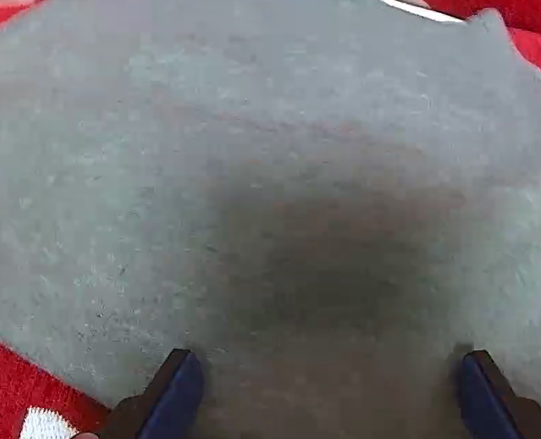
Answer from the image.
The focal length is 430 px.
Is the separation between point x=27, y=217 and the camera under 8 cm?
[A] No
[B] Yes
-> [A]
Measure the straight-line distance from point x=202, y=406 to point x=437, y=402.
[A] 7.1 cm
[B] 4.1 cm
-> [A]
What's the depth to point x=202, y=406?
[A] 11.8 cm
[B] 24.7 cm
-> [A]
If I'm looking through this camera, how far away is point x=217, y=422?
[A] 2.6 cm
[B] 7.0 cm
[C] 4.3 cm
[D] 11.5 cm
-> [D]
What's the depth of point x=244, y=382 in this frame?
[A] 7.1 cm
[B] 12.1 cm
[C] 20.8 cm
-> [B]
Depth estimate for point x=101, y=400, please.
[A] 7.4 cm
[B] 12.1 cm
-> [B]
